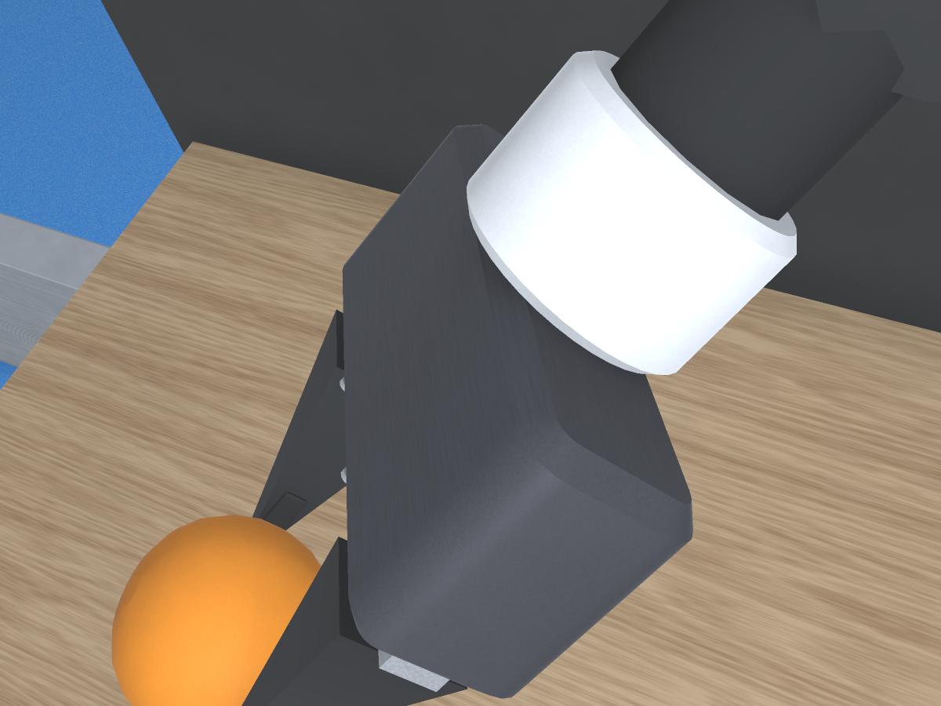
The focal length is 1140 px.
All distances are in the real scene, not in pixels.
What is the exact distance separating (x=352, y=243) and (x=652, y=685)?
253mm

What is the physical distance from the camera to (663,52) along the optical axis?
0.709 feet

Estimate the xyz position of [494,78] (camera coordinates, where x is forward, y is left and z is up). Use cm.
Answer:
(45.9, -1.0, 11.0)

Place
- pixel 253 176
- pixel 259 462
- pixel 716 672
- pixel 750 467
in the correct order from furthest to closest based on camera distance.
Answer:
pixel 253 176 → pixel 259 462 → pixel 750 467 → pixel 716 672

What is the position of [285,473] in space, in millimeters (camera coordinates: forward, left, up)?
(317, 51, -33)

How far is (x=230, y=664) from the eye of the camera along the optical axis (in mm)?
276

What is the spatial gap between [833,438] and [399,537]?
279mm

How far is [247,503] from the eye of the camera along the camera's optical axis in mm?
476

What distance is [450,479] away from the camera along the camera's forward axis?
0.21 m

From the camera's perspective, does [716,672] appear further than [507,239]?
Yes

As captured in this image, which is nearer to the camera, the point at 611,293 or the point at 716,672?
the point at 611,293

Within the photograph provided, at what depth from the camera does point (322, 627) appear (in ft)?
0.78

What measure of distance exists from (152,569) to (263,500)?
0.147 feet

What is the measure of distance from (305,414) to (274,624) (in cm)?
5.9

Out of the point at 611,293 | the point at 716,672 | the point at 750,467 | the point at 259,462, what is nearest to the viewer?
the point at 611,293

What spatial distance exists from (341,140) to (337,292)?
0.07 meters

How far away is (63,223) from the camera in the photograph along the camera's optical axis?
1.92 meters

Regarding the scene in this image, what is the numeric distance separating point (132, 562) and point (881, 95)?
362 millimetres

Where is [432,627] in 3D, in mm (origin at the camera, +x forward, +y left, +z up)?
(210, 7, -50)

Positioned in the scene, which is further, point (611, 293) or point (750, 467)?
point (750, 467)

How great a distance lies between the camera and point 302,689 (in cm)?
24.7

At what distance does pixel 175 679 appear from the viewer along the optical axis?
0.28 meters

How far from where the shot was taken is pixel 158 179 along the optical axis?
1.94 metres
